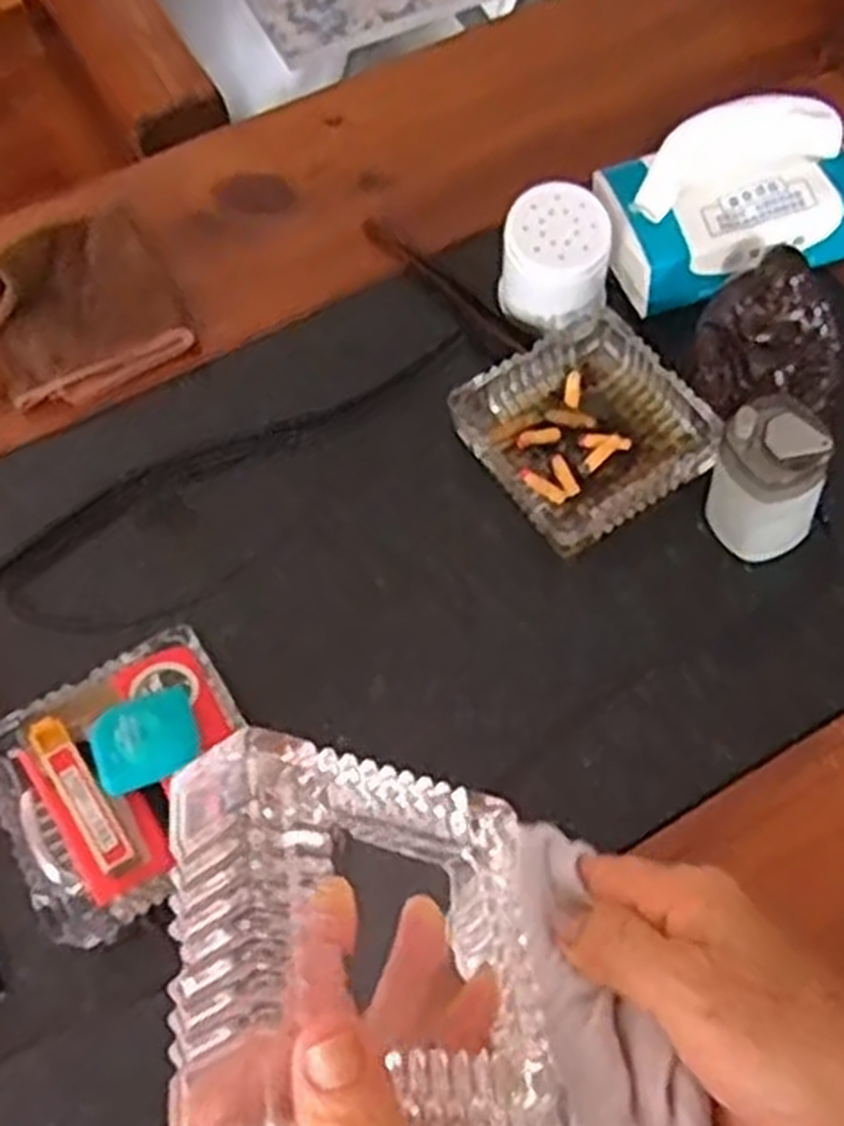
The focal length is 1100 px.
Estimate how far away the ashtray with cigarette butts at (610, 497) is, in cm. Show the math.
Endpoints: (498, 483), (675, 371)
Actual span ≈ 12.4 cm
Span in pixels = √((675 − 498)² + (483 − 371)²) = 209 px
Depth = focal length × actual span / span in pixels = 1100 × 12.4 / 209 = 65.3 cm
